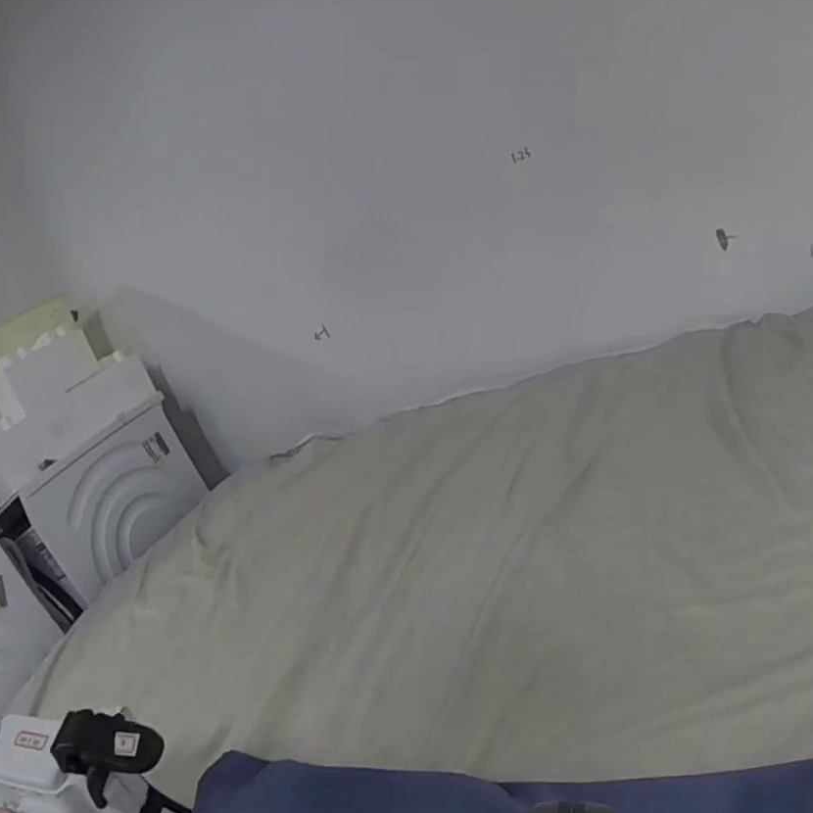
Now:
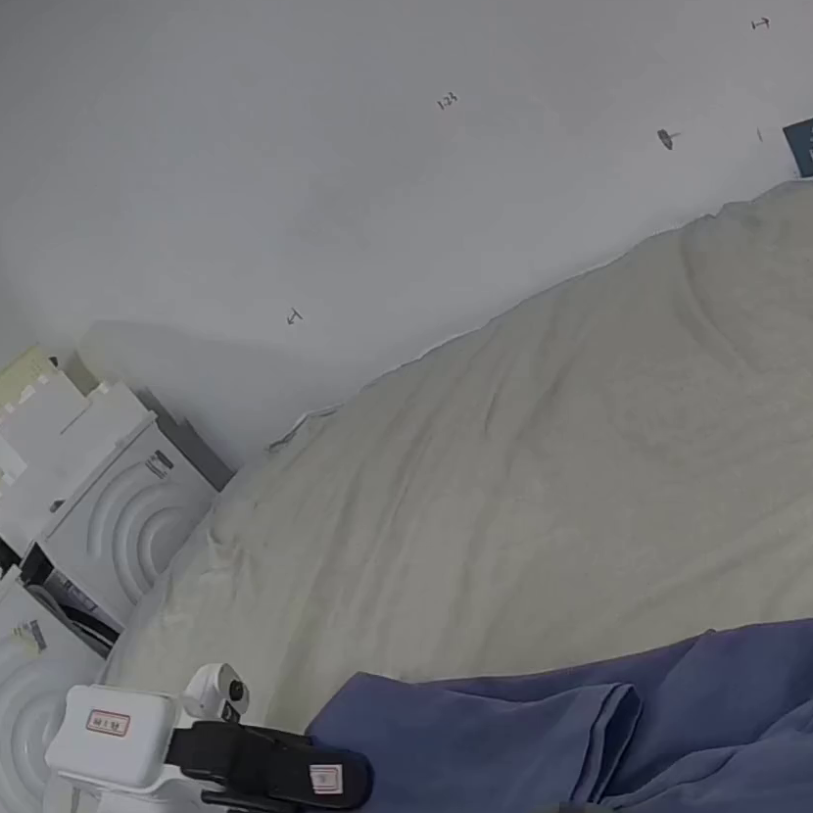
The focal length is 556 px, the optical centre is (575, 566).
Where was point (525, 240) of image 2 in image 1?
[566, 309]
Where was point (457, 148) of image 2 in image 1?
[520, 204]
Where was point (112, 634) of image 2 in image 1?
[75, 609]
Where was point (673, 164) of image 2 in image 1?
[723, 265]
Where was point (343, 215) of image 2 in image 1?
[393, 244]
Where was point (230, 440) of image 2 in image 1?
[231, 440]
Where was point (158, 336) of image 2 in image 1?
[182, 318]
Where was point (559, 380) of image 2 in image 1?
[589, 467]
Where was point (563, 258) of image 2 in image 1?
[599, 334]
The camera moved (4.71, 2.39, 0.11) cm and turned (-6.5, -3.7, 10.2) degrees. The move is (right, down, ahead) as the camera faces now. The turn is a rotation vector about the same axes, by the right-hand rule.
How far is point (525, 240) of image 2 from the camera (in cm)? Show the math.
Same point in image 1: (566, 309)
Lens distortion: too large to triangulate
Estimated depth ~ 104.3 cm
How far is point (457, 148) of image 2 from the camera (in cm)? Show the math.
Same point in image 1: (520, 204)
Lens distortion: too large to triangulate
Estimated depth ~ 90.6 cm
